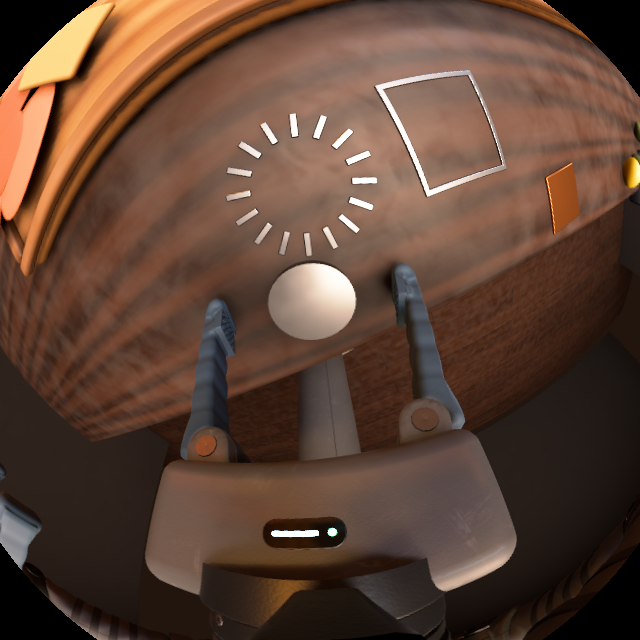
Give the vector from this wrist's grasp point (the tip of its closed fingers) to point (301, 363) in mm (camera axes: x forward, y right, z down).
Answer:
(43, -9, 58)

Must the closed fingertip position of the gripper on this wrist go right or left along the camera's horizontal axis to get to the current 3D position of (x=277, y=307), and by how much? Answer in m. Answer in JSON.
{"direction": "left", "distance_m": 0.024}

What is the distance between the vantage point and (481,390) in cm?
157.5

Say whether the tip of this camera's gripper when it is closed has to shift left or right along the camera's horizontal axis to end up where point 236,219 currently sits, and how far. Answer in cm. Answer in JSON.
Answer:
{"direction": "left", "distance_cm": 4.9}

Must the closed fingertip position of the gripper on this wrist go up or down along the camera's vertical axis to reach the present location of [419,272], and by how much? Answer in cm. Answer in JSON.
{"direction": "up", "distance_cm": 2.1}

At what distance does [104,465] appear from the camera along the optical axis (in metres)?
1.03

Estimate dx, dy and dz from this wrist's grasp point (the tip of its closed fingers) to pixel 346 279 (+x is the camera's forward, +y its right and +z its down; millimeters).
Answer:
(-10, 27, -12)

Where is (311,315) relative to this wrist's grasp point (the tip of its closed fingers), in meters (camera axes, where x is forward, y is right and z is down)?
(0.005, 0.002, 0.013)

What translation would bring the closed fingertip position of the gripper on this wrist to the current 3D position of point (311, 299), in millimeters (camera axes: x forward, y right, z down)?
(-3, 2, 2)

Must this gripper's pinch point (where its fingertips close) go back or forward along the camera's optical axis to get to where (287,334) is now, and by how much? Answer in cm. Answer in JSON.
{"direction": "forward", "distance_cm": 2.3}

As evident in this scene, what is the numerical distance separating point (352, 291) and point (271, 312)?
0.06 m

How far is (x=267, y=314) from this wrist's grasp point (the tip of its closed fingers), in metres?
0.04

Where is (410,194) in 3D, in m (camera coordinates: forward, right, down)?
(0.139, 0.063, -0.087)

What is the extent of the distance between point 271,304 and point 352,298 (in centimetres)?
6.1

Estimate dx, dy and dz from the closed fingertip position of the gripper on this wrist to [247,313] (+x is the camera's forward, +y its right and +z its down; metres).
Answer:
(0.009, -0.051, 0.012)

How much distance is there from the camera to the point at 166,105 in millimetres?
87

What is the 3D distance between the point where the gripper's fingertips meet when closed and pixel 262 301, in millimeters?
37

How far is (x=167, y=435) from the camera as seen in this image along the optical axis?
1.71 m

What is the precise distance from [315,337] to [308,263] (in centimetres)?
6.4

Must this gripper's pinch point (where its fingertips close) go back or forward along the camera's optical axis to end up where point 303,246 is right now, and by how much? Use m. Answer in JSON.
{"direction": "back", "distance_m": 0.018}
